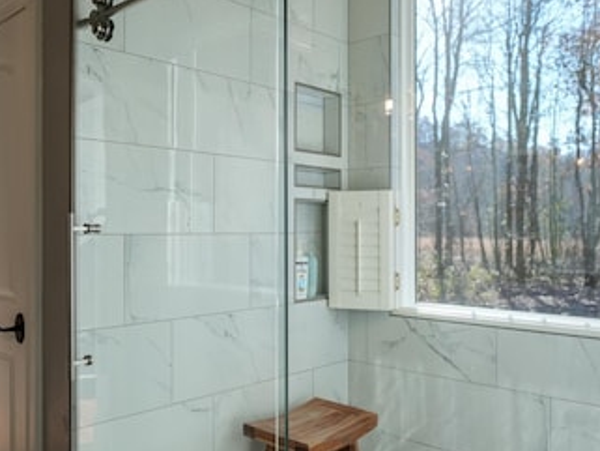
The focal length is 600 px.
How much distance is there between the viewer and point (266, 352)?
2.03 metres

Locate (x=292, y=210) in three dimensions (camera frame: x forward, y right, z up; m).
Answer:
(1.86, -0.03, 0.04)

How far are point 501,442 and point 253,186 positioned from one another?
1071mm

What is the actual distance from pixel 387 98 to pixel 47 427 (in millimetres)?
1559

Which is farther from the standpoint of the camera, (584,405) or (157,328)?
(157,328)

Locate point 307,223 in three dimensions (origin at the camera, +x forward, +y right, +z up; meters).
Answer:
(1.84, 0.02, 0.00)

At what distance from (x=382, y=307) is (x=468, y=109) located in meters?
0.64

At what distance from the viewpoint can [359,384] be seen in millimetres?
1830

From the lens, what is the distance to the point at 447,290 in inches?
71.5

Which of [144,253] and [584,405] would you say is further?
[144,253]

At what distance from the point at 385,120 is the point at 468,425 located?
909mm

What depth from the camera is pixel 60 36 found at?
1.93 meters

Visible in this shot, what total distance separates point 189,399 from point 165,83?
112 centimetres

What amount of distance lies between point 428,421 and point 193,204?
104 centimetres

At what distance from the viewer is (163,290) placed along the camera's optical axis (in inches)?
83.3

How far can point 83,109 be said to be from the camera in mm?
1936

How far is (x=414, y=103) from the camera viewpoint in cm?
185

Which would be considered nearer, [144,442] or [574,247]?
[574,247]

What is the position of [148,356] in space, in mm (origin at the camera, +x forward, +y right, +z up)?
(2081, -540, -464)

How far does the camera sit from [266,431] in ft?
6.29

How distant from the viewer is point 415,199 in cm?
184
